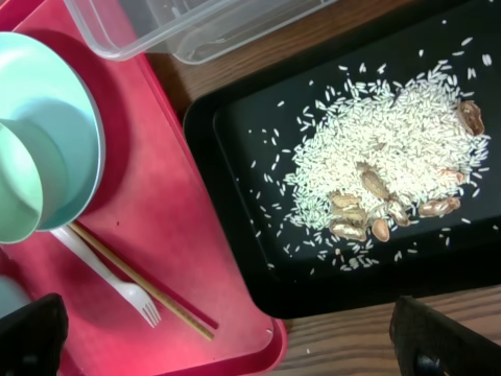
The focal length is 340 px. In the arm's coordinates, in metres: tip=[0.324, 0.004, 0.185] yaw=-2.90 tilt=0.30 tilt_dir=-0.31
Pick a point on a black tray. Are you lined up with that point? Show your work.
Black tray: pixel (490, 257)
Where the gripper would land: (290, 168)
Offset right in the image ~ 0.148 m
Offset up in the image ~ -0.055 m
Image right, in the arm's axes = (cos(yaw), sin(yaw)) = (cos(-2.90), sin(-2.90)) = (-0.971, -0.239)
Image up, in the arm's axes = (-sin(yaw), cos(yaw)) = (0.239, -0.971)
Move = offset right * image right + offset up * image up = 0.148 * (-0.971, -0.239) + (-0.055) * (0.239, -0.971) = (-0.157, 0.018) m
Goal = tip + move = (0.324, 0.004) + (-0.157, 0.018) = (0.167, 0.022) m
Distance to move = sqrt((-0.157)**2 + 0.018**2) = 0.158 m
Lined up (within 0.02 m)? 0.158 >= 0.02, so no
